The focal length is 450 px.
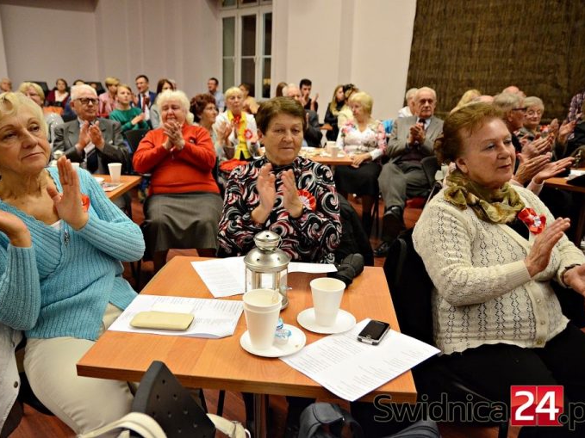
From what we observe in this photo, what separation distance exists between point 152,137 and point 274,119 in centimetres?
150

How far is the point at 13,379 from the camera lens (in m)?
1.27

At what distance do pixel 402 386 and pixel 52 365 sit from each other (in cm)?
98

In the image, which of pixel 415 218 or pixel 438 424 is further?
pixel 415 218

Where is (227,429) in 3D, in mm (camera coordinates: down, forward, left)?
(445, 939, 137)

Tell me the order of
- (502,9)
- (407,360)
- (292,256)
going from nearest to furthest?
(407,360)
(292,256)
(502,9)

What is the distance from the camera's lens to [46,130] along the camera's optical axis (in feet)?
5.04

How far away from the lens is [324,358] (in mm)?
1045

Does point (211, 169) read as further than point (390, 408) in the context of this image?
Yes

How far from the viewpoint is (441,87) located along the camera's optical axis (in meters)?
6.83

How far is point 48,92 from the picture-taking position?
34.2ft

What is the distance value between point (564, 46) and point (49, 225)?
6.62 m

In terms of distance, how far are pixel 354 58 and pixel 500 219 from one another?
654 centimetres

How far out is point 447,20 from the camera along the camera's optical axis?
659cm

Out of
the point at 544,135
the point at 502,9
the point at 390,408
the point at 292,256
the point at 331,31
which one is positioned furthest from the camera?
the point at 331,31

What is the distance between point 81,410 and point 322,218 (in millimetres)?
1106

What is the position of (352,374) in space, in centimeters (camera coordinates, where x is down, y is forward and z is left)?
(34, 99, -13)

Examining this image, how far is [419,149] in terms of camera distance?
4409 mm

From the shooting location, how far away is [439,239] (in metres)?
1.49

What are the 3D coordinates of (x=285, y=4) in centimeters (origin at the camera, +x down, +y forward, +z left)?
(-390, 812, 13)

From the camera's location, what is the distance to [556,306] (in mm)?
1645

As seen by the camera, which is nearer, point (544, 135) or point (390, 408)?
point (390, 408)

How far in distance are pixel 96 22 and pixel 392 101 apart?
27.6 ft
